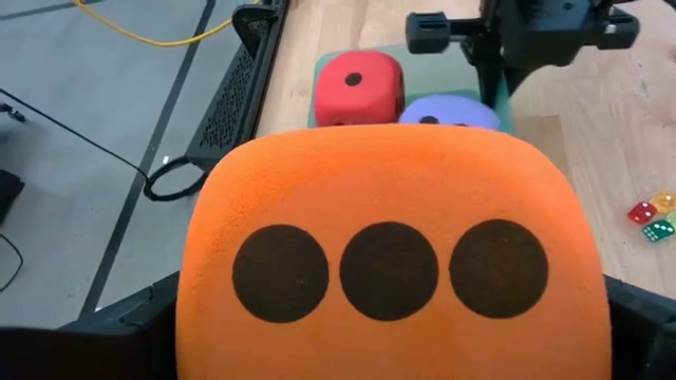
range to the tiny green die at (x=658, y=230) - 10.7 inches
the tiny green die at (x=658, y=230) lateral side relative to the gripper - Right
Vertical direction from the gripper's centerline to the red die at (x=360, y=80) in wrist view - Up
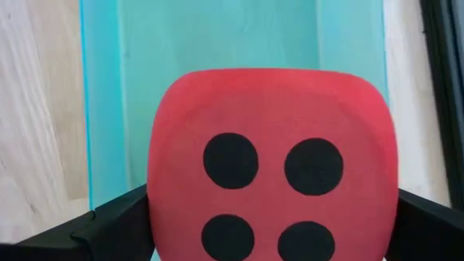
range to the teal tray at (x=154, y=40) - 7.9 inches
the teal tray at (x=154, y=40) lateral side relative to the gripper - Left
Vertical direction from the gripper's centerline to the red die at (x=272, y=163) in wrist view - Up
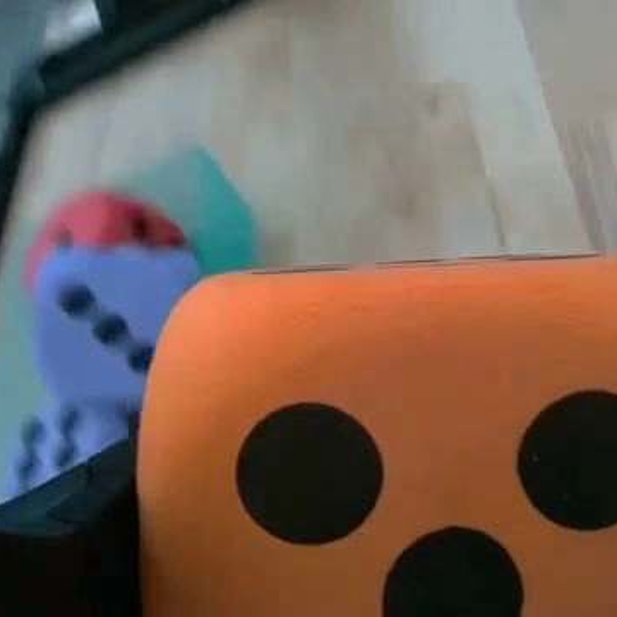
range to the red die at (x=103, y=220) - 13.8 inches
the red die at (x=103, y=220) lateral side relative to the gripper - Left
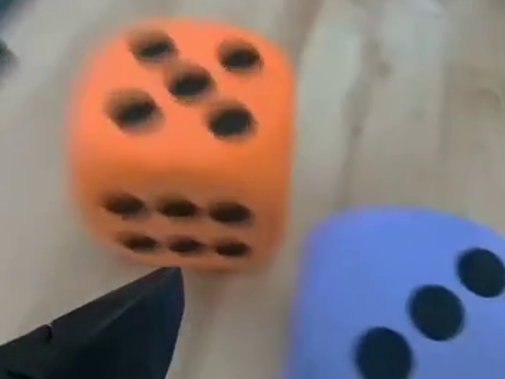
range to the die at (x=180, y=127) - 6.2 inches
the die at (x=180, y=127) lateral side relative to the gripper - Left
